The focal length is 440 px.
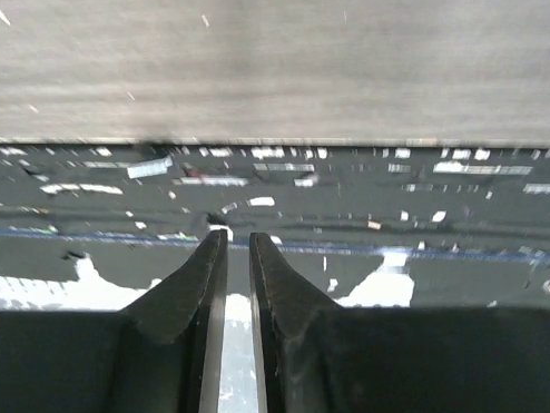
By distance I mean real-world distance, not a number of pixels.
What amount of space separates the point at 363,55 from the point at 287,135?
1.95 inches

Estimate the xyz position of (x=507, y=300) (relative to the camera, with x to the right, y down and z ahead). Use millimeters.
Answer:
(126, 51, 247)

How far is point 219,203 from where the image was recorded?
23.6 cm

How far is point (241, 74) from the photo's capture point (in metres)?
0.19

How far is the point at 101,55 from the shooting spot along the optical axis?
19.2cm

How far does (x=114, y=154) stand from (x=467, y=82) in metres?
0.17

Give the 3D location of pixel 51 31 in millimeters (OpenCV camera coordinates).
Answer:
(-101, -79, 188)

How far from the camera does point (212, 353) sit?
93mm

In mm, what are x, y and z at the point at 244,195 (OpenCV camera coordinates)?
(-16, -6, 231)

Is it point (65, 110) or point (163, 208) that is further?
point (163, 208)

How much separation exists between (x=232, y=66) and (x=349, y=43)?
5.0cm

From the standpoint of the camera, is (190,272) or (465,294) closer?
(190,272)

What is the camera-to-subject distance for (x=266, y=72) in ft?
0.62

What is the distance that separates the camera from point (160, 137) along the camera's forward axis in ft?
0.71

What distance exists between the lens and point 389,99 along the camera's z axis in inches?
7.49

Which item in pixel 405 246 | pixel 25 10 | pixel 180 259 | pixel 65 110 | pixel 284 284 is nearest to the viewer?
pixel 284 284

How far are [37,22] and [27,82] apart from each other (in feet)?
0.11

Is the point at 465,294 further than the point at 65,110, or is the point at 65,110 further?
the point at 465,294

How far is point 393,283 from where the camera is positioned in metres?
0.25

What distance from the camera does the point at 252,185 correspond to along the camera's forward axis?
0.23 meters

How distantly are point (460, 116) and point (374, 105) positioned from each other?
36mm

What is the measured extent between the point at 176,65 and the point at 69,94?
59 millimetres

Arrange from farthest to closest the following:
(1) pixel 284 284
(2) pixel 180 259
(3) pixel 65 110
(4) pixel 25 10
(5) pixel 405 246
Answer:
(2) pixel 180 259
(5) pixel 405 246
(3) pixel 65 110
(4) pixel 25 10
(1) pixel 284 284
